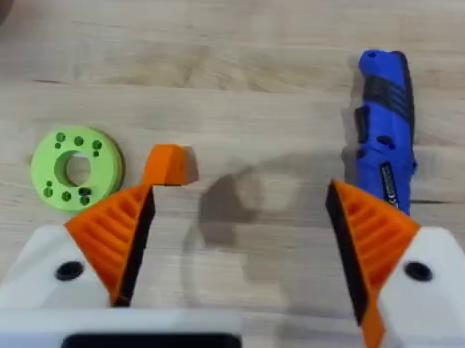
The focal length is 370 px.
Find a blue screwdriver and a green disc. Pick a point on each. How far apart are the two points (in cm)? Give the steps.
Blue screwdriver: at (385, 110), depth ≈ 33.8 cm
Green disc: at (76, 167), depth ≈ 38.4 cm
Gap in the image plane ≈ 31.0 cm
Depth gap = 38.4 − 33.8 = 4.6 cm
Distance = √(gap in the image plane² + depth gap²) = √(31.0² + 4.6²) = 31.3 cm
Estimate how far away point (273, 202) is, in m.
0.375
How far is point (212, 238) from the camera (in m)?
0.377
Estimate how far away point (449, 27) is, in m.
0.375
